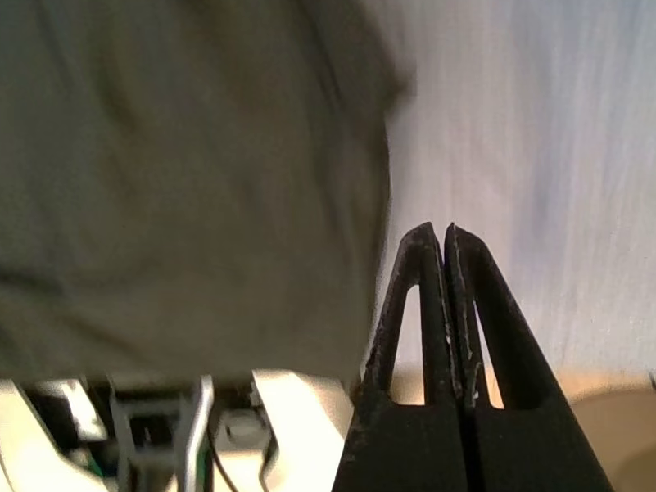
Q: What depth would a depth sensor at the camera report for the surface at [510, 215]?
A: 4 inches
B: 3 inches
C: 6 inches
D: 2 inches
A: C: 6 inches
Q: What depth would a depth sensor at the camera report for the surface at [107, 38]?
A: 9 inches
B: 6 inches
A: B: 6 inches
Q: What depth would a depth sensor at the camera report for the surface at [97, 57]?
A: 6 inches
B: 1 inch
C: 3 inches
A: A: 6 inches
